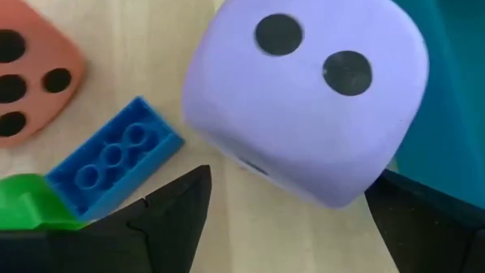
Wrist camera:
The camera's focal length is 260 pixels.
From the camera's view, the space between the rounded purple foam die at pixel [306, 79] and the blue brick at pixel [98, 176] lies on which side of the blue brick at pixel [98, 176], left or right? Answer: right
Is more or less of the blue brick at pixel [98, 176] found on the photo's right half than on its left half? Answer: less
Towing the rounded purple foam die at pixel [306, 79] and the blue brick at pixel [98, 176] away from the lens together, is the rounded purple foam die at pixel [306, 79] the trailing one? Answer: yes
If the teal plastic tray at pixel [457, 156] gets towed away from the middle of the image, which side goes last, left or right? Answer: left
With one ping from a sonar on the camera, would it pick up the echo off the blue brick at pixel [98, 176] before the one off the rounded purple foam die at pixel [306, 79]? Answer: no
